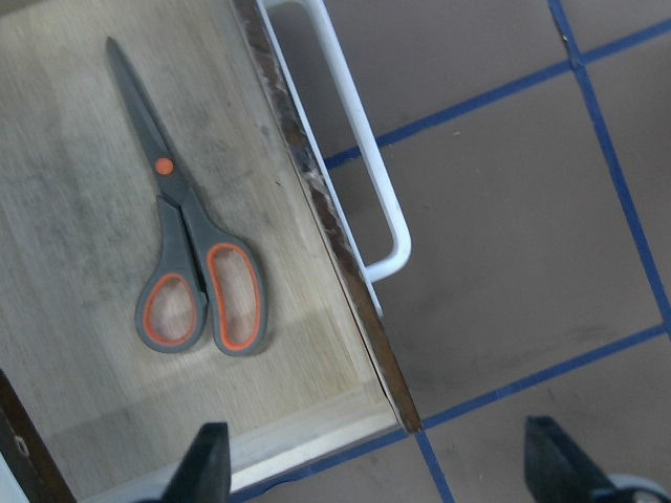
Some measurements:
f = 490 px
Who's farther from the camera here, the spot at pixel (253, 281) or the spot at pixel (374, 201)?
The spot at pixel (374, 201) is the farther one.
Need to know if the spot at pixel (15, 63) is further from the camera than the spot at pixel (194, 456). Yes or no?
yes
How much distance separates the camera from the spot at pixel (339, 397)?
The camera is 30.4 cm from the spot at pixel (339, 397).
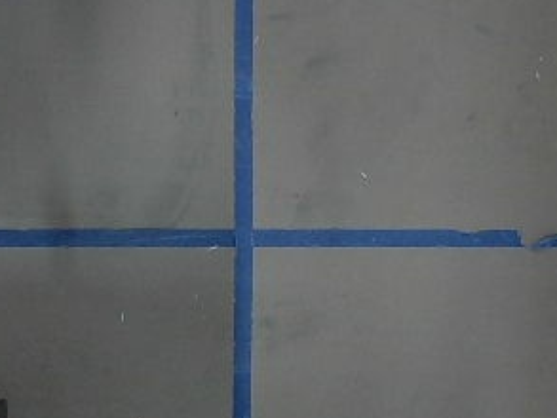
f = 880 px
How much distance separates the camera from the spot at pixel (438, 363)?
The camera is 50.0 cm from the spot at pixel (438, 363).
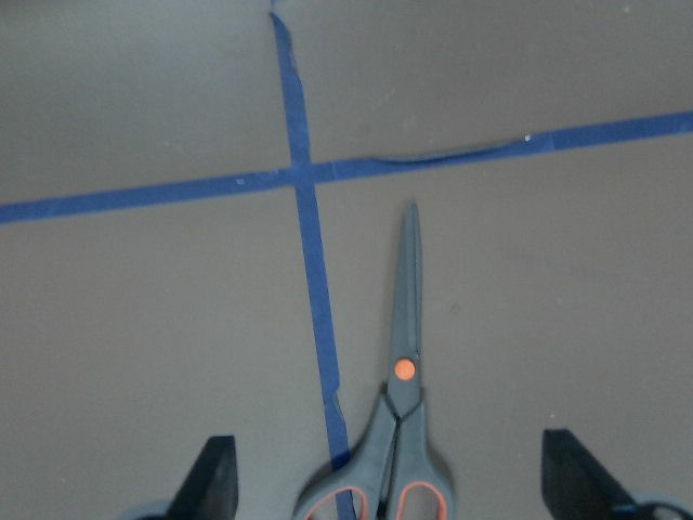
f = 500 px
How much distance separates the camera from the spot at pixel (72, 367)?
The camera is 26.4 cm from the spot at pixel (72, 367).
